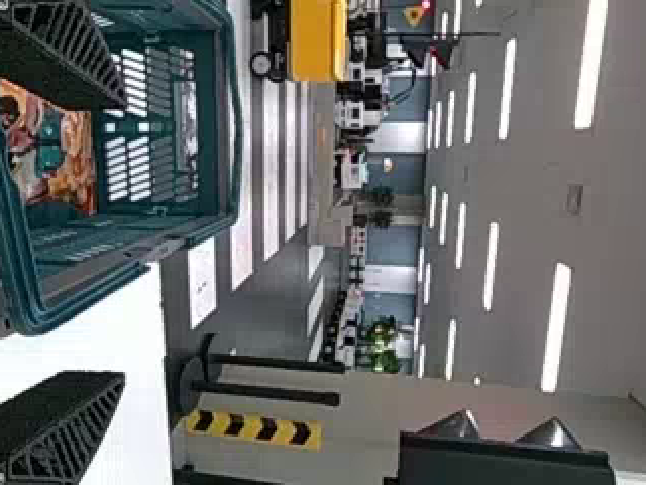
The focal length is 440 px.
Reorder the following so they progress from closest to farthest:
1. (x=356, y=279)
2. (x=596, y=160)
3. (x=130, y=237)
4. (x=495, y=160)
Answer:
1. (x=130, y=237)
2. (x=596, y=160)
3. (x=495, y=160)
4. (x=356, y=279)

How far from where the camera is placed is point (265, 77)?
138.10 inches

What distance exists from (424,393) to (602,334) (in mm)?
1434

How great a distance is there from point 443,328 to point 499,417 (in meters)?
7.219

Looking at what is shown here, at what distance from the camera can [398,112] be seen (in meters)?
13.089

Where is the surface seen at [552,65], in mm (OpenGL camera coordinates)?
(2265, 1756, -4467)

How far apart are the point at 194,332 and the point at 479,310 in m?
5.325

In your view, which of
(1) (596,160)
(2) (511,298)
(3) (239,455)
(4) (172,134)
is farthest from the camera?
(2) (511,298)

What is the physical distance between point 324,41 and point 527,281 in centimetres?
330.6

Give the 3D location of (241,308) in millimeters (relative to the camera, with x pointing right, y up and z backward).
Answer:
(-660, -529, -3493)

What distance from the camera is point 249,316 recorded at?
12.223ft

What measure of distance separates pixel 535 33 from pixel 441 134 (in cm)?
663.5

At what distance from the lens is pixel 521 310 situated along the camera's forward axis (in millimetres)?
4994

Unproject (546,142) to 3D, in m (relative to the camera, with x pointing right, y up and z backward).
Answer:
(2.239, 1.009, -4.544)

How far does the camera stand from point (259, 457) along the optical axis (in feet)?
8.076

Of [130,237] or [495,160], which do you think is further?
[495,160]

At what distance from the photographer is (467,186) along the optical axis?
8.217 metres

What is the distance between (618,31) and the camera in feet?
10.759

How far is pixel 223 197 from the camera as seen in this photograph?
1.441 ft

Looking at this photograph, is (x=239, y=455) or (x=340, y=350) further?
(x=340, y=350)

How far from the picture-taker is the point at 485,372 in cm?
630.7

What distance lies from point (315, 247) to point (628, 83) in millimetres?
5074

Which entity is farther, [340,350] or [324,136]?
[340,350]
